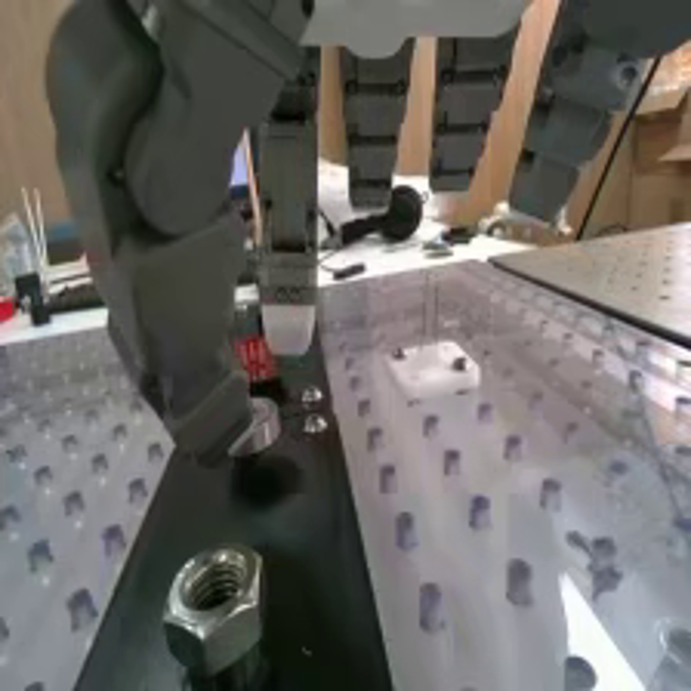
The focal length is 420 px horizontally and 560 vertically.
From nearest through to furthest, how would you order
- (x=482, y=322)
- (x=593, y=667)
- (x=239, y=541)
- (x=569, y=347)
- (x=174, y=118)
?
(x=174, y=118) → (x=593, y=667) → (x=239, y=541) → (x=569, y=347) → (x=482, y=322)

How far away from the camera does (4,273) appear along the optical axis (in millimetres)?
1005

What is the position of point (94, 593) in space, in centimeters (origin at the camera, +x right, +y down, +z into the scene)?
(-7.7, 5.6, 12.5)

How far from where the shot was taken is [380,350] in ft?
0.849

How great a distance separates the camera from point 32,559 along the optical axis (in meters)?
0.141

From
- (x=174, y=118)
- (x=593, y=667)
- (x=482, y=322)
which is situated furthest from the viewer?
(x=482, y=322)

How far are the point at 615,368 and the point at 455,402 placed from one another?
8.0 centimetres

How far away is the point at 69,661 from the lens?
0.107 metres

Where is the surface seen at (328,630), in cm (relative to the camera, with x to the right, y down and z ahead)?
(-0.5, 4.9, 9.5)

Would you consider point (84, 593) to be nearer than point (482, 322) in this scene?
Yes

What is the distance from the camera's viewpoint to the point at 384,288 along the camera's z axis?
38.6cm

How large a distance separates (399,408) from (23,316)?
0.956 m

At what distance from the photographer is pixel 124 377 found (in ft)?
0.902

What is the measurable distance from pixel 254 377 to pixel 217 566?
0.116m

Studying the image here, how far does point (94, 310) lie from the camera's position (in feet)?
2.693

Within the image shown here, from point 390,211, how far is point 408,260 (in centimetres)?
21.9

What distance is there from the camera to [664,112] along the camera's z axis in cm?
257.7

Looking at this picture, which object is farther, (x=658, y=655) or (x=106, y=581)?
(x=106, y=581)

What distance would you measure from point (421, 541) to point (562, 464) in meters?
0.058

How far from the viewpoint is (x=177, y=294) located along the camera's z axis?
0.074m

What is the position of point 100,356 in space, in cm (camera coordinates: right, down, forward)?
(-19.1, 0.7, 32.2)

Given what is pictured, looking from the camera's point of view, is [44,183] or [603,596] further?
[44,183]

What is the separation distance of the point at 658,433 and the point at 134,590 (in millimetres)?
177
